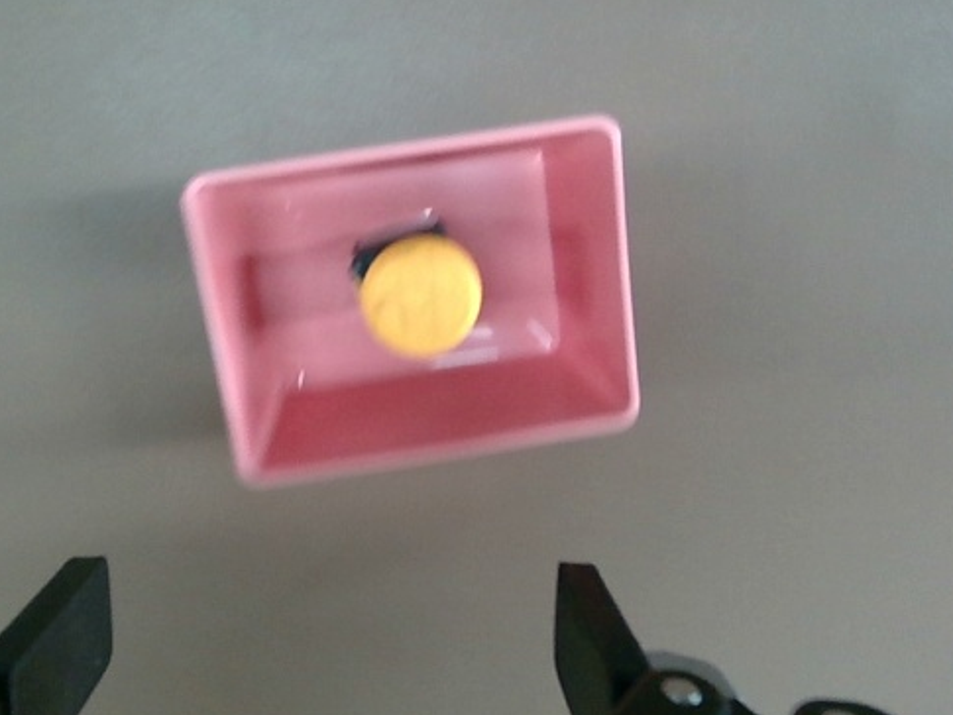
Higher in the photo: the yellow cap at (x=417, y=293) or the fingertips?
The yellow cap at (x=417, y=293) is higher in the photo.
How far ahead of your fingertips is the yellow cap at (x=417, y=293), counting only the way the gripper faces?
Around 0.084 m to go.
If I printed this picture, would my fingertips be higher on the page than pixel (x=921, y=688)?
Yes.
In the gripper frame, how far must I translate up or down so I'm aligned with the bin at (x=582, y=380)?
I'd say 0.012 m up.
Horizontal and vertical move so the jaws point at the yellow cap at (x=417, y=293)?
Slide 0.020 m right and 0.054 m up.
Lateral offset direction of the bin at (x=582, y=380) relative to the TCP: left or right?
Right for the bin at (x=582, y=380).
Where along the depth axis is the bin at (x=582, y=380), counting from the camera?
Maybe 0.312 m.
